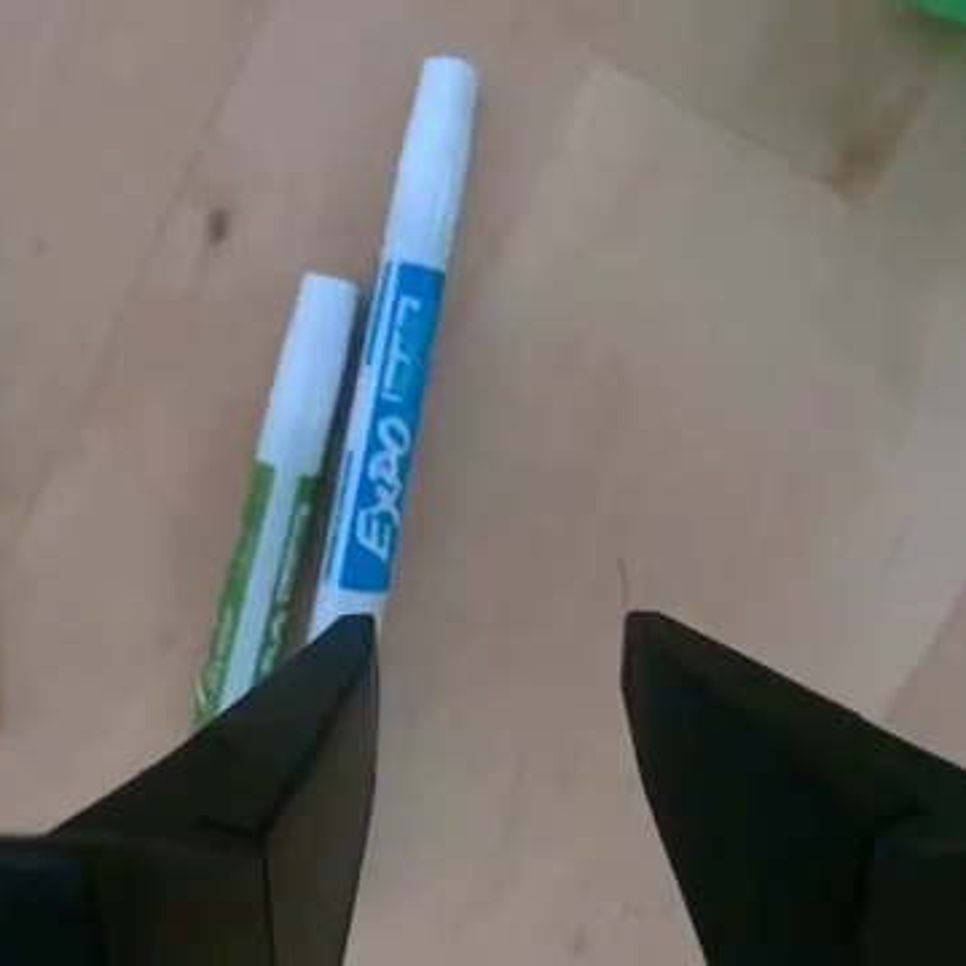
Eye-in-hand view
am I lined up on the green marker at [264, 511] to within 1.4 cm No
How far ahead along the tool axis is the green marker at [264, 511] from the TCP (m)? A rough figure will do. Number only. 0.02
